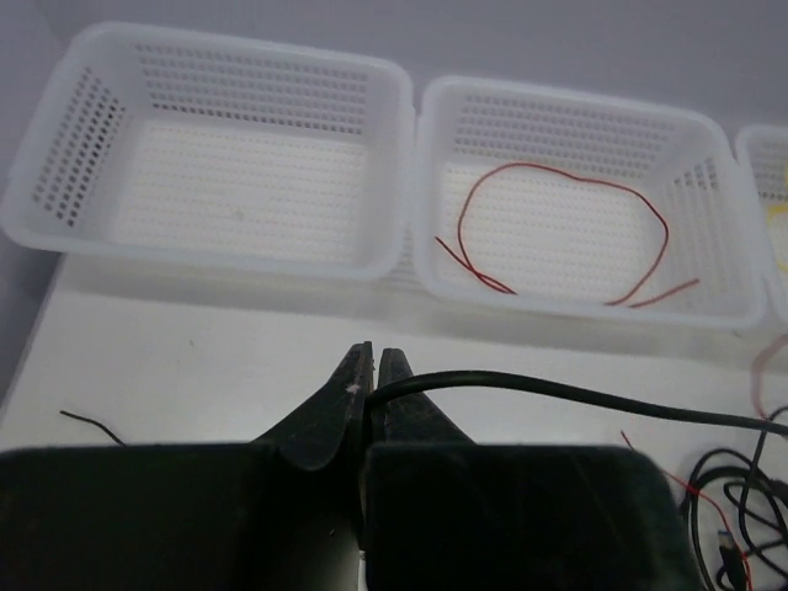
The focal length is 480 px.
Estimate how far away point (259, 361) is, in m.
0.486
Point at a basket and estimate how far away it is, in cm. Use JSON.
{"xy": [179, 147], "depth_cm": 56.2}
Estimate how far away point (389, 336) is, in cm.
51.2
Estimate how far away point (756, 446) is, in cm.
50.8
